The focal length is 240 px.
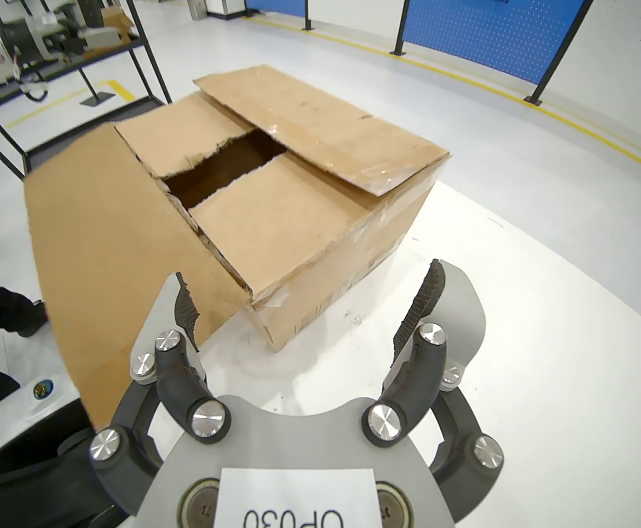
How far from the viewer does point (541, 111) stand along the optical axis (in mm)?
1797

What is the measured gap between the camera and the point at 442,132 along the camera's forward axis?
1.63m

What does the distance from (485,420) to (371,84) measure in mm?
2511

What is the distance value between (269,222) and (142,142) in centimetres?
20.8

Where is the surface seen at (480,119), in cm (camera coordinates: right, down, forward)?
(133.2, -106.1, 171.9)

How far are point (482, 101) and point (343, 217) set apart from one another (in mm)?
2565

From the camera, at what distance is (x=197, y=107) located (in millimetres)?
316

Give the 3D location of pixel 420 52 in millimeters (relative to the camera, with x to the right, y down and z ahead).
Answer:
(1188, -2142, 2326)

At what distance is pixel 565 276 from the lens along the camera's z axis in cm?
32.8

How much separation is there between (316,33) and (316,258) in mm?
3944

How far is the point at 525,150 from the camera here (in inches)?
59.47

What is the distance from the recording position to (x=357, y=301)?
328mm

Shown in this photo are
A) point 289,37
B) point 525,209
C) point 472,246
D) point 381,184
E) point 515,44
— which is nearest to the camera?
point 381,184

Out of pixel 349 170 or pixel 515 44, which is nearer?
pixel 349 170

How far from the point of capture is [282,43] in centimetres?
268.1

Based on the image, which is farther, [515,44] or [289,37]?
[289,37]

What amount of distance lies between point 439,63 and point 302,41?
1576 millimetres

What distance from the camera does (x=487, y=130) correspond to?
1.64 metres

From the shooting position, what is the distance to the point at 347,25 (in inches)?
106.21

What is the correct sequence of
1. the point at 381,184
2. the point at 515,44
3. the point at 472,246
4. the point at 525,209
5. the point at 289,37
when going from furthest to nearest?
the point at 289,37, the point at 515,44, the point at 525,209, the point at 472,246, the point at 381,184

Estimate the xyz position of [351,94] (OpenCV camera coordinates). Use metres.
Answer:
(0.371, -1.373, 1.952)

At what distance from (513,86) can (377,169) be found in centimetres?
289.3

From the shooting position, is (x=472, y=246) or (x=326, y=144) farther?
(x=472, y=246)
